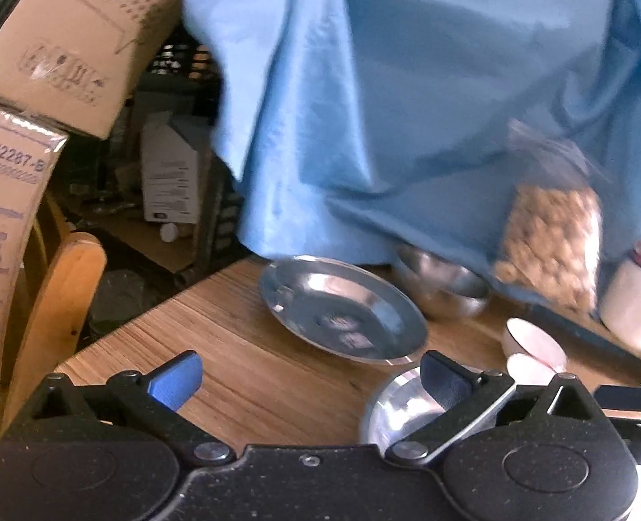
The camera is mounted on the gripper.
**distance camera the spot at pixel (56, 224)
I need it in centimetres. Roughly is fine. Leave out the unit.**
31

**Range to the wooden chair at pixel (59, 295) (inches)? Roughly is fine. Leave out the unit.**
9

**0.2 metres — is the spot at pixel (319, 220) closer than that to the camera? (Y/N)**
N.

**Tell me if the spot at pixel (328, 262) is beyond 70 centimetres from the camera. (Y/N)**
N.

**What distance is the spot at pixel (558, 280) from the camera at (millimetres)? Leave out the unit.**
321

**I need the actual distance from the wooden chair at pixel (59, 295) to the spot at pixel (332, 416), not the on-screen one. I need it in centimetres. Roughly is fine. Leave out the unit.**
24

